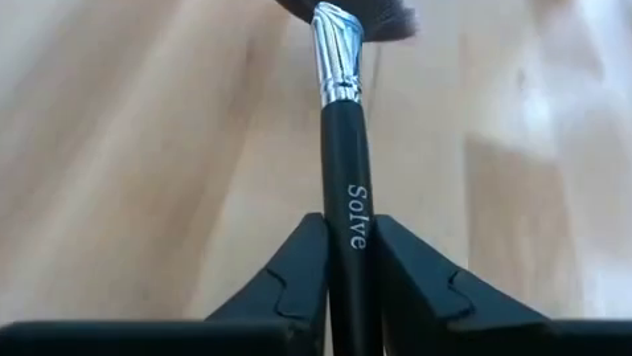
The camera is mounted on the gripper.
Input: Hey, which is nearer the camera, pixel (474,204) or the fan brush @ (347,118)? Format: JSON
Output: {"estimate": "fan brush @ (347,118)"}
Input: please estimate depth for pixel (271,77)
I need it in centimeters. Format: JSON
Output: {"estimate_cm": 16.9}
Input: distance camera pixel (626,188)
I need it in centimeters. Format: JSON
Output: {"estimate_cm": 19.2}
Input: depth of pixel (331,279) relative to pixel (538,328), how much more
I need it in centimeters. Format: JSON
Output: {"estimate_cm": 5.2}
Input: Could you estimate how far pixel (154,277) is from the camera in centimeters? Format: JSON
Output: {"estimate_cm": 11.9}
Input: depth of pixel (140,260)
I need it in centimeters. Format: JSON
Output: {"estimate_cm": 12.1}
